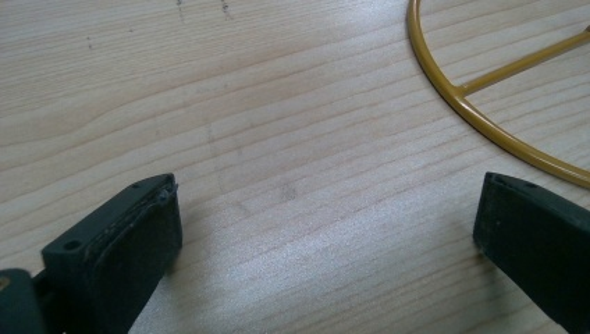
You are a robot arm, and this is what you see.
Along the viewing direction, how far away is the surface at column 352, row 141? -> 14.0 cm
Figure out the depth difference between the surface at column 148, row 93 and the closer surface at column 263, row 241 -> 2.5 cm
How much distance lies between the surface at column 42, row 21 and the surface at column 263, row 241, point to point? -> 17.3 cm
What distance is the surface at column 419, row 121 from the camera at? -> 14.5 cm
